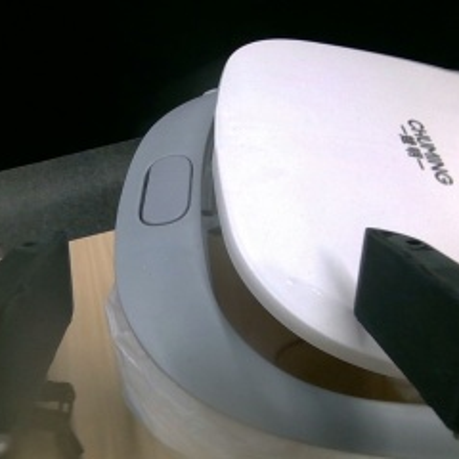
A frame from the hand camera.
Q1. Would a 3.8 centimetres slot accommodate the grey release button widthwise?
A1. yes

Q2. Find the distance between the grey release button and the camera. Answer in cm. No need to be exact.
A2. ~17 centimetres

